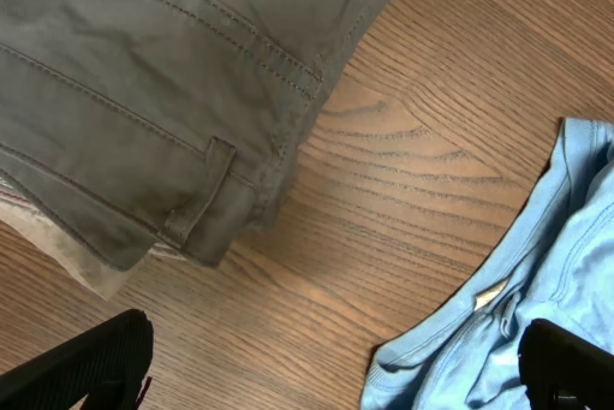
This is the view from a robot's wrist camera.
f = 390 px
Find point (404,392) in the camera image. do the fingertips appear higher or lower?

The fingertips are higher in the camera image.

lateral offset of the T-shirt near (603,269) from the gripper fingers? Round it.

Around 18 centimeters to the right.

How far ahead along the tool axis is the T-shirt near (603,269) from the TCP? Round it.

14 centimeters or so.

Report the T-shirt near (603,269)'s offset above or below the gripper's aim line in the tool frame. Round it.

It's 9 centimeters down.

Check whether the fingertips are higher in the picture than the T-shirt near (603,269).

No.

